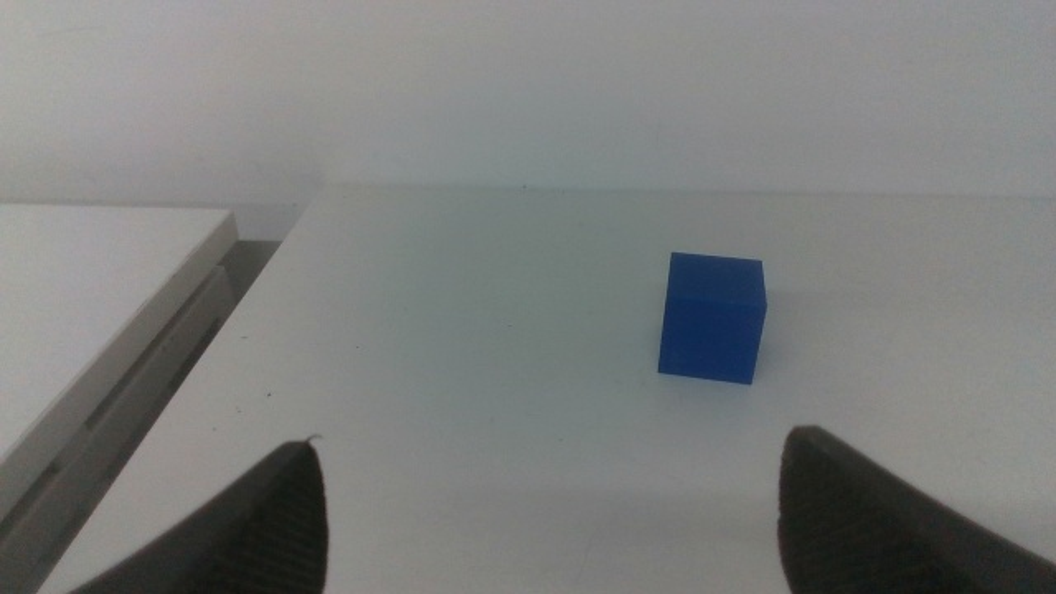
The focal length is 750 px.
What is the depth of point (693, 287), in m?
0.388
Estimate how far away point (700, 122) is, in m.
0.589
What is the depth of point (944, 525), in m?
0.085
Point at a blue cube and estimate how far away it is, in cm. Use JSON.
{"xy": [711, 317], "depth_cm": 38.3}
